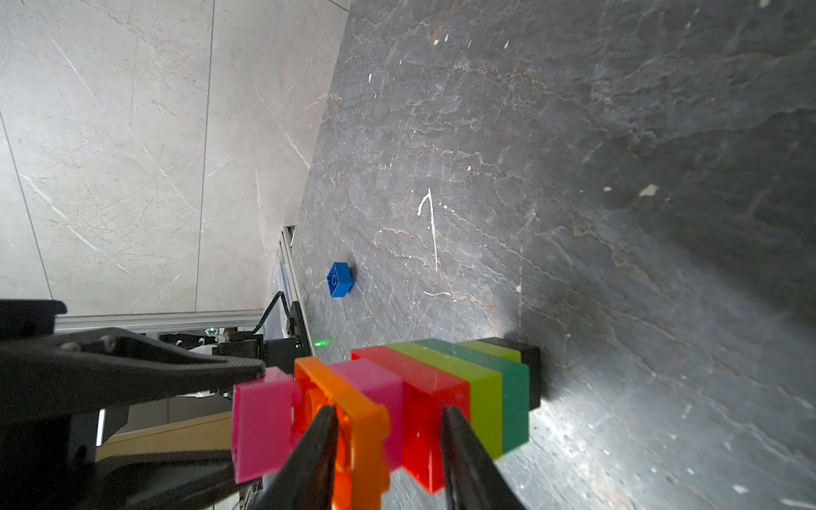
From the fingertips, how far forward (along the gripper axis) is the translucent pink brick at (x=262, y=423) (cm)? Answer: 1.5
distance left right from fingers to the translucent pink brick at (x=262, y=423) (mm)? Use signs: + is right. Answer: -56
